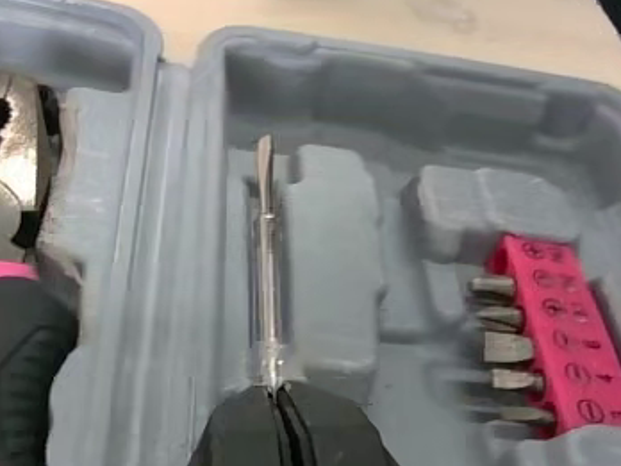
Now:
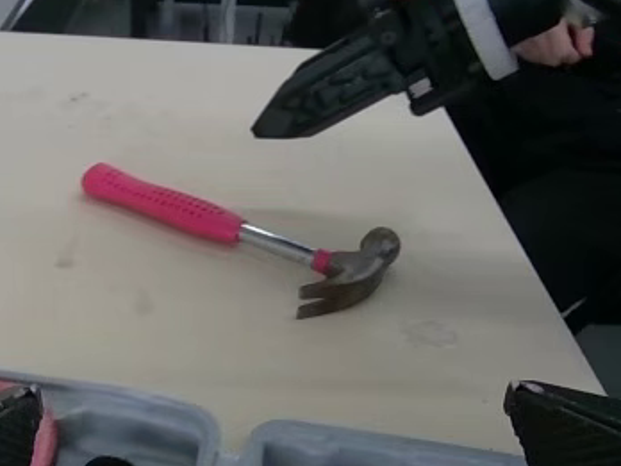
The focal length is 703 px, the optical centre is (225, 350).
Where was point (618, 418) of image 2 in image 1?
on the gripper
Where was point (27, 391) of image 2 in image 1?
on the gripper
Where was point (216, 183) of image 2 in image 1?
out of view
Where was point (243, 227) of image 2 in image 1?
out of view
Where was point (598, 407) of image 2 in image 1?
on the gripper
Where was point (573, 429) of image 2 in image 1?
on the gripper
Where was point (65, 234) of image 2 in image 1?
out of view
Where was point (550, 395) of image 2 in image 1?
on the gripper
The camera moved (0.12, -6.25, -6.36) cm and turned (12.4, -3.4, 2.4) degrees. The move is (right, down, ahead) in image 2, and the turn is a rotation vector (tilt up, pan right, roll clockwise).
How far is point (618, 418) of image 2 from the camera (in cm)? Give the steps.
In image 1: it moves with the camera, so can't triangulate
Estimated depth ~ 7.7 cm
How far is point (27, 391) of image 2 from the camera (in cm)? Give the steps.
In image 1: it moves with the camera, so can't triangulate
Estimated depth ~ 10.0 cm
